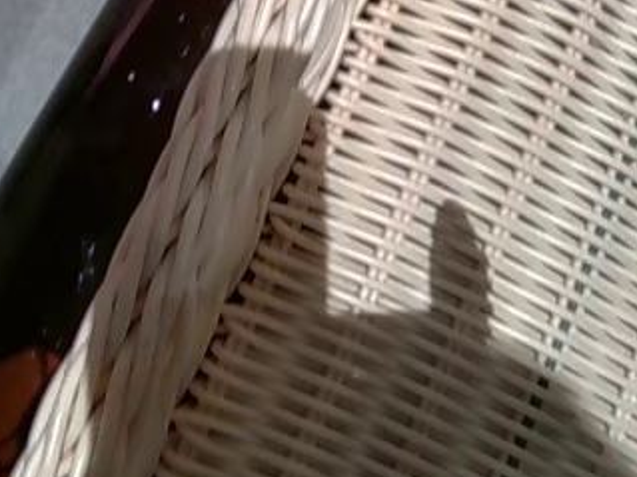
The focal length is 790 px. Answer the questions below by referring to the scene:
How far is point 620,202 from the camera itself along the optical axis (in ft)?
0.687

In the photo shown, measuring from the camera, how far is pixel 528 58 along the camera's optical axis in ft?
0.667

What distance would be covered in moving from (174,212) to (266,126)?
22mm

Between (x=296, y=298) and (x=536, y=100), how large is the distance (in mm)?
80

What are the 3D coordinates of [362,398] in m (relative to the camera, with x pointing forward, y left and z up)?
(0.195, -0.010, -0.038)

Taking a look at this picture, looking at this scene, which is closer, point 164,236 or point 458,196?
point 164,236

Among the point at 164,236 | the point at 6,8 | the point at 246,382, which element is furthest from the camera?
the point at 6,8

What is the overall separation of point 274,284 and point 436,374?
0.046m

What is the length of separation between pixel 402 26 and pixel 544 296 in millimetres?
77

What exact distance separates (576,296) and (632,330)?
0.71 inches

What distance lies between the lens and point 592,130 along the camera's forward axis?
20.7 cm

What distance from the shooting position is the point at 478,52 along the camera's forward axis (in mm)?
201

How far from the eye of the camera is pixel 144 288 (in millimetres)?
127

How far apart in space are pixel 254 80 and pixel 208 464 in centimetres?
9.9

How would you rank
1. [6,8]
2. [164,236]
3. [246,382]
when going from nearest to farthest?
[164,236] → [246,382] → [6,8]

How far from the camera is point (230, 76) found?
129 mm

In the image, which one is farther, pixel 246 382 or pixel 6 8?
pixel 6 8

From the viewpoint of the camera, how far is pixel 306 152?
19.1 centimetres

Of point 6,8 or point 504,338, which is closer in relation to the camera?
point 504,338

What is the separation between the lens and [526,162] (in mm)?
204

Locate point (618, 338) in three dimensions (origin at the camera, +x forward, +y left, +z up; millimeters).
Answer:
(210, -76, -25)

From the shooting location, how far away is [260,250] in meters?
0.190

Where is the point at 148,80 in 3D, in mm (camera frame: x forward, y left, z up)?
(195, 43, 40)
